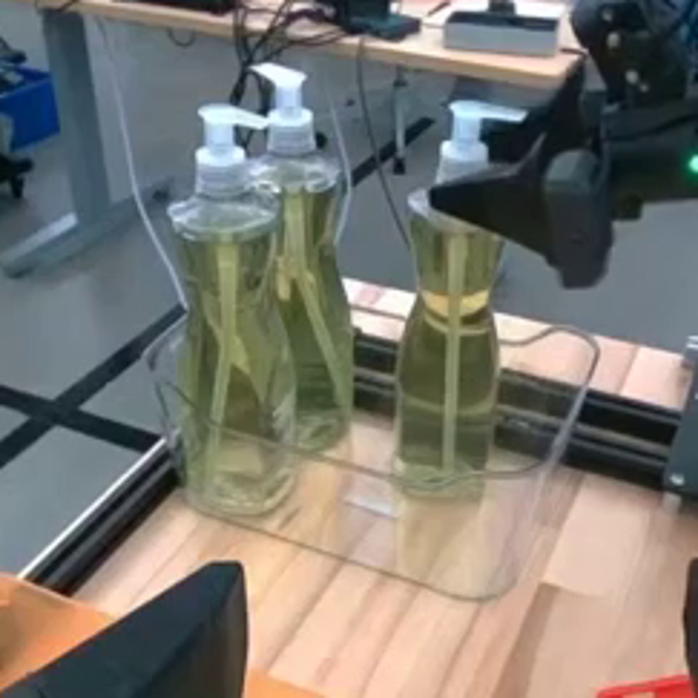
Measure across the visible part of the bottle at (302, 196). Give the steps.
Actual size ≈ 24.8 cm
Edge pixels: (280, 66), (343, 435)
Size in pixels = √((343 − 280)² + (435 − 66)²) = 374 px
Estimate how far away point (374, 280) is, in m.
2.65
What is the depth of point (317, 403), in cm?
63.2
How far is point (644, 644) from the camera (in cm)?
52.7
